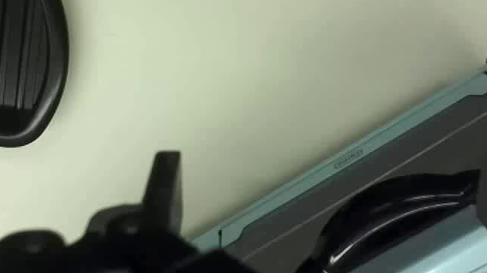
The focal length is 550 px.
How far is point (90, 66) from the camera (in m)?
0.472
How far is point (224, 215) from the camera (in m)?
0.510
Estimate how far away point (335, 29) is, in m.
0.464
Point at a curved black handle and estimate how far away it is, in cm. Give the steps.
Position in the image: (407, 201)
Opposite edges: (361, 190), (393, 245)
Apparent size = √((393 - 361)² + (245 - 190)²) = 64 px
Real size ≈ 3.7 cm
Depth = focal length × real size / apparent size = 550 × 3.7 / 64 = 31.8 cm
